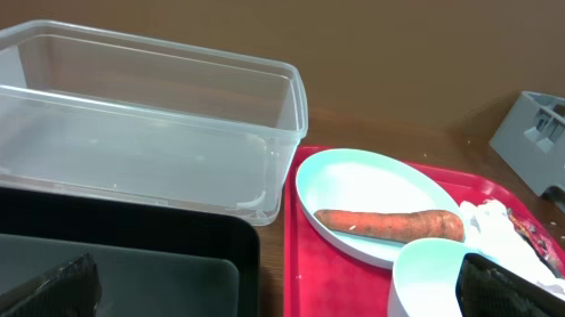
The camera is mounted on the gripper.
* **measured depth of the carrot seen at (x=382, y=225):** 355 millimeters.
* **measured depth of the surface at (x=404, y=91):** 612 millimeters.
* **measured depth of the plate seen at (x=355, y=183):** 442 millimeters.
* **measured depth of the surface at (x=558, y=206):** 502 millimeters.
